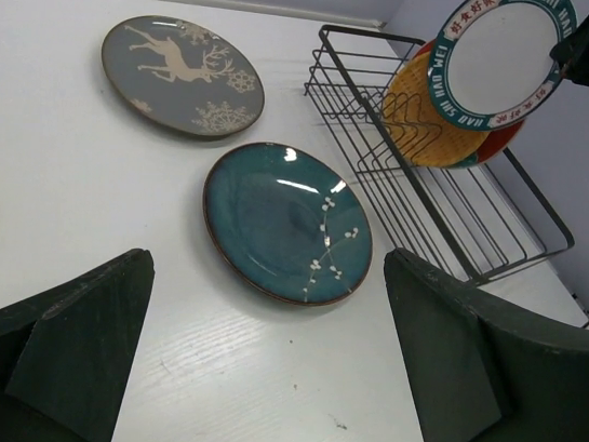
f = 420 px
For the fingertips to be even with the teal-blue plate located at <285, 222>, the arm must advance 22.0 cm.
